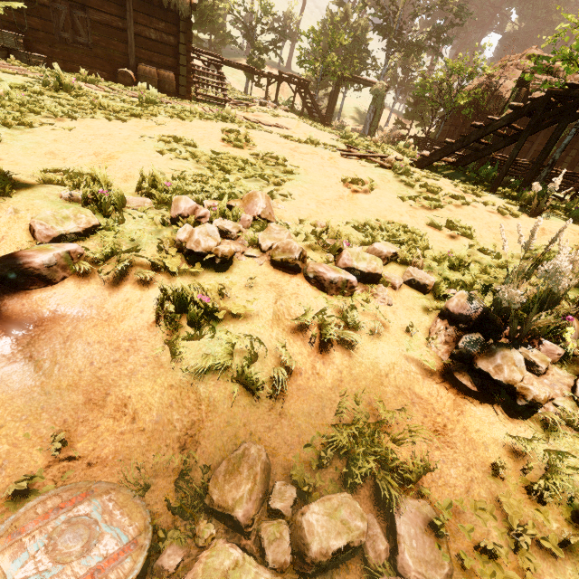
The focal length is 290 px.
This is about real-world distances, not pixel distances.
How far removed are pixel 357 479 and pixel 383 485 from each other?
21cm

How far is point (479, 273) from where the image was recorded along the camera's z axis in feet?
13.6

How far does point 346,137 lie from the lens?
11.5m

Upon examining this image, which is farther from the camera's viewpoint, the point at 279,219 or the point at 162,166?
the point at 162,166

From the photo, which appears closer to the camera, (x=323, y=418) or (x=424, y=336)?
(x=323, y=418)

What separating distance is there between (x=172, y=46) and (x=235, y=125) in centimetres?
729

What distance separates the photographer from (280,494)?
2113 millimetres

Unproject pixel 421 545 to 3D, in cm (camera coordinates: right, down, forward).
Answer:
(89, 174, 197)

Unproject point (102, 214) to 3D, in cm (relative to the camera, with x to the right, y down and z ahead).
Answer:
(-219, -88, 340)

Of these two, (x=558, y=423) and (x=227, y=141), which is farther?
(x=227, y=141)

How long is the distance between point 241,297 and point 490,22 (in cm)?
7076

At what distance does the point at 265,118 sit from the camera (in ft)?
44.1

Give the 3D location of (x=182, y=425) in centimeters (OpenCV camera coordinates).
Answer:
(-83, 106, 225)

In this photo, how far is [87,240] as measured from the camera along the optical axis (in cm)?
308

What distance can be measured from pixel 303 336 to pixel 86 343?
75.0 inches

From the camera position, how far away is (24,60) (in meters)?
9.68

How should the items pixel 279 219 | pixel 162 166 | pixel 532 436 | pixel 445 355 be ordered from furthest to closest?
pixel 162 166, pixel 279 219, pixel 445 355, pixel 532 436

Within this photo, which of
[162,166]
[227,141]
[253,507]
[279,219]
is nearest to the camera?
[253,507]

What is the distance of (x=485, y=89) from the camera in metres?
16.2

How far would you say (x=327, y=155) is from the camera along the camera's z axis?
758 cm

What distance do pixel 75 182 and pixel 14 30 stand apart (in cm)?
1174

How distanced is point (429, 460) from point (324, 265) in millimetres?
2128

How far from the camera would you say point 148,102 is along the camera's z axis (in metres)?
8.02
